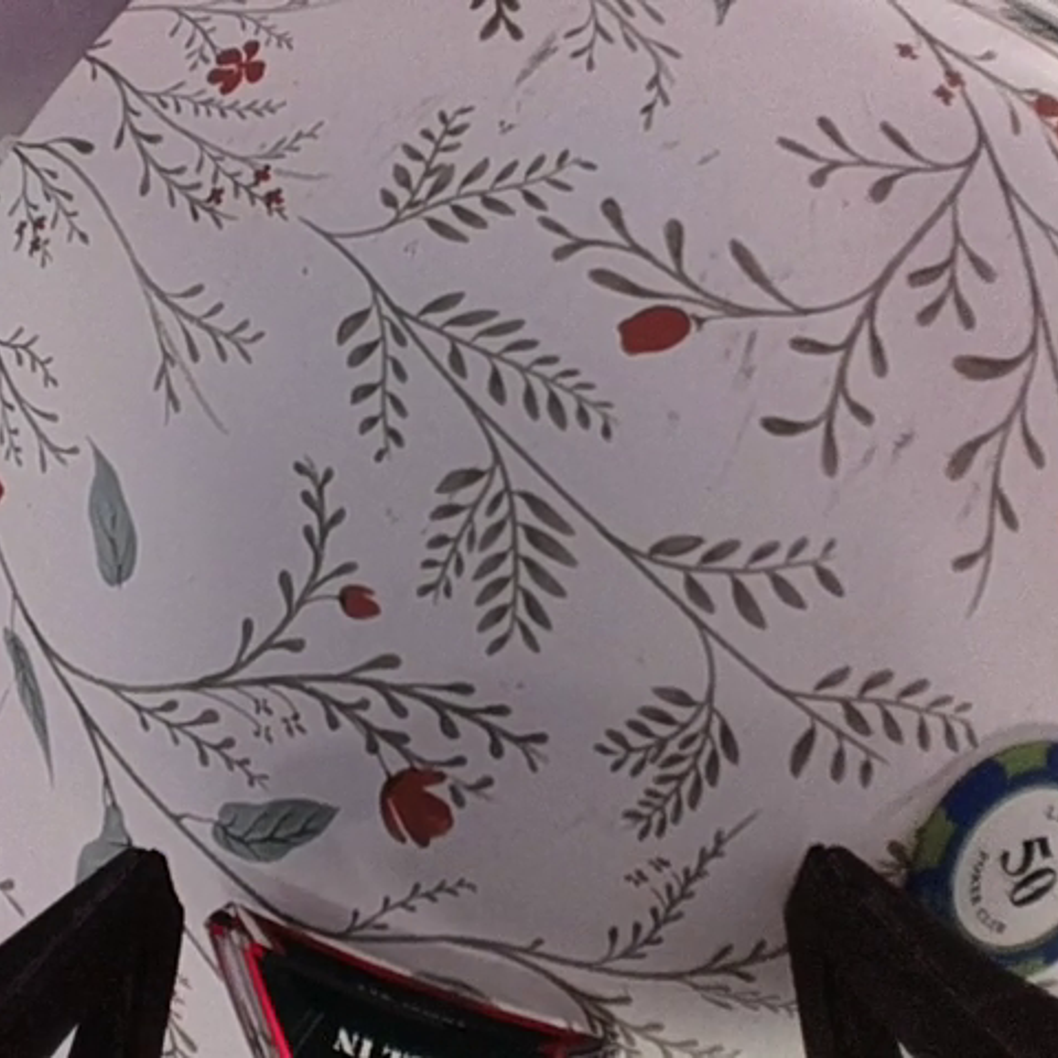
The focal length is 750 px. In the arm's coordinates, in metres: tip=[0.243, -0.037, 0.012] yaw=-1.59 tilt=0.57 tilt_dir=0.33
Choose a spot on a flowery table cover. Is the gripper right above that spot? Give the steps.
Flowery table cover: at (470, 472)
Where the gripper would land: (499, 871)
Offset right in the image: about -0.004 m
Offset up in the image: about 0.060 m
Image right, in the arm's axes = (cos(yaw), sin(yaw)) = (cos(-1.59), sin(-1.59)) = (-0.019, -1.000)
Image up, in the arm's axes = (-sin(yaw), cos(yaw)) = (1.000, -0.019)
Move = offset right * image right + offset up * image up = -0.004 * (-0.019, -1.000) + 0.060 * (1.000, -0.019) = (0.060, 0.003) m
Target = tip + move = (0.243, -0.037) + (0.060, 0.003) = (0.303, -0.034) m
Distance to move = sqrt(0.060^2 + 0.003^2) = 0.060 m
Lined up (within 0.02 m)? 0.060 >= 0.02, so no
